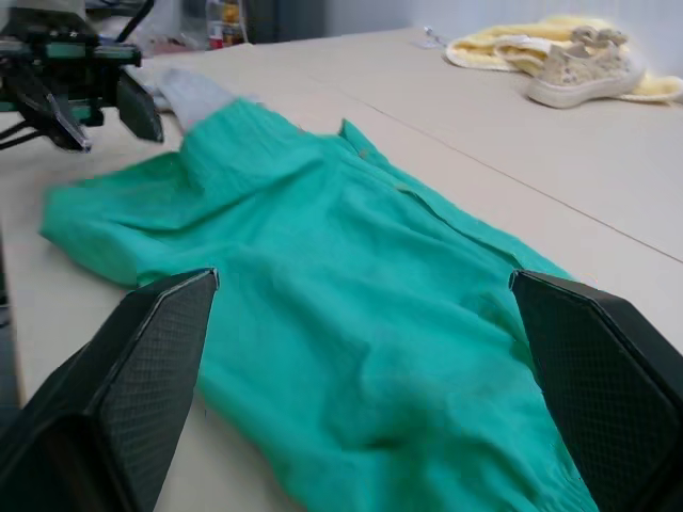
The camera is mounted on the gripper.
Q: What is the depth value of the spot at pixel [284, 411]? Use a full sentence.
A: Seen from the camera, the spot at pixel [284, 411] lies at a depth of 0.170 metres.
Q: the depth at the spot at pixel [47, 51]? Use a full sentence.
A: The distance between the lens and the spot at pixel [47, 51] is 0.227 metres.
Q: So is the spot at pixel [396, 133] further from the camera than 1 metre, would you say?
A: No
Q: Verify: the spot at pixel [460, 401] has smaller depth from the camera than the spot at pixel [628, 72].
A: Yes
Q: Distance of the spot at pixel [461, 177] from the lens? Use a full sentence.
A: Along the camera's viewing axis, the spot at pixel [461, 177] is 0.381 metres out.
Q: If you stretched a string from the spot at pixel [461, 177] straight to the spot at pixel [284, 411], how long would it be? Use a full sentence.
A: The estimated distance from the spot at pixel [284, 411] to the spot at pixel [461, 177] is 0.282 metres.
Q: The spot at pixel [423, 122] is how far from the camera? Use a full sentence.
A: Judging by eye, the spot at pixel [423, 122] is 0.485 metres from the camera.
